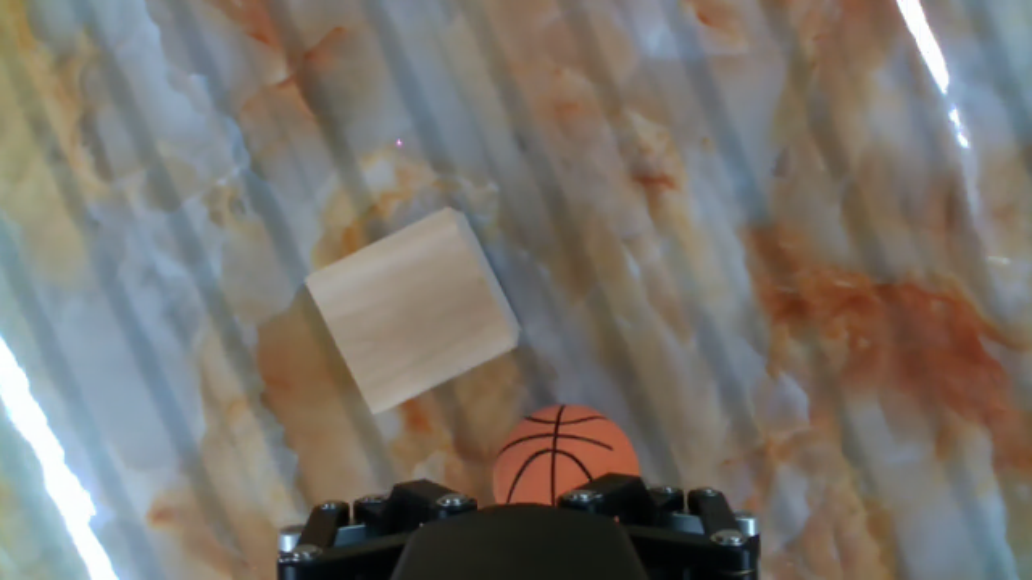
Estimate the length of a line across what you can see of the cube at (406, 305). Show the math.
Real size ≈ 5.9 cm
Endpoints: (375, 242), (444, 382)
Size in the image = √((444 − 375)² + (382 − 242)²) = 156 px
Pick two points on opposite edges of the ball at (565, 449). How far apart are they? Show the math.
Real size ≈ 5.6 cm
Endpoints: (492, 475), (621, 431)
Size in the image = √((621 − 492)² + (475 − 431)²) = 136 px
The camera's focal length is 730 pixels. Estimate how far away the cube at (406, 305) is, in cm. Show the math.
Depth = focal length × real size ÷ size in the image = 730 × 5.9 ÷ 156 = 27.6 cm
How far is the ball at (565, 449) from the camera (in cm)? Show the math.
Depth = focal length × real size ÷ size in the image = 730 × 5.6 ÷ 136 = 30.1 cm
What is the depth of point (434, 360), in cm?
27.3
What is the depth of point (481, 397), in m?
0.336
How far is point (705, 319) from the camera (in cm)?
33.0
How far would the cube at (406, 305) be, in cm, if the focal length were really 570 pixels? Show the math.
Depth = focal length × real size ÷ size in the image = 570 × 5.9 ÷ 156 = 21.6 cm
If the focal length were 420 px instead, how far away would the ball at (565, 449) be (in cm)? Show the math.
Depth = focal length × real size ÷ size in the image = 420 × 5.6 ÷ 136 = 17.3 cm
